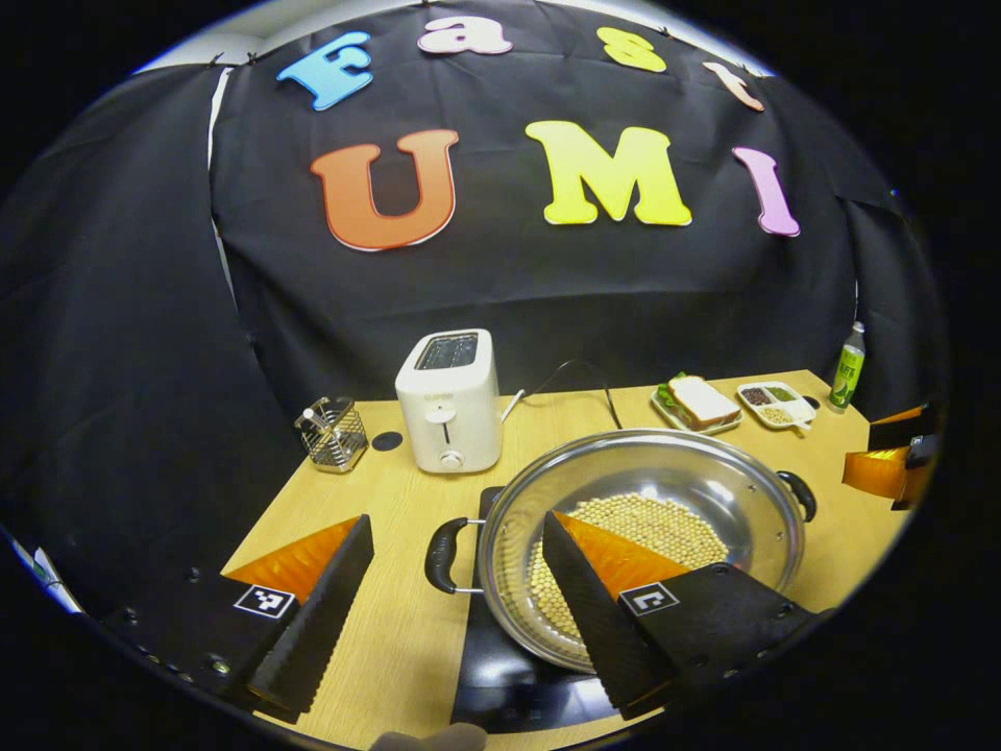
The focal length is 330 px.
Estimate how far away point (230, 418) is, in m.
0.57
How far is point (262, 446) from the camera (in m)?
0.65
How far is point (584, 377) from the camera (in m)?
0.66
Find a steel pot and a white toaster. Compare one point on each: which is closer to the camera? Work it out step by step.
Steel pot: pixel (672, 465), depth: about 27.1 cm
White toaster: pixel (445, 379), depth: about 37.8 cm
Comparison: 27.1 < 37.8
Answer: steel pot
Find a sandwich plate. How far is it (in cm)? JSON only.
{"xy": [672, 418], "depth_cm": 45.8}
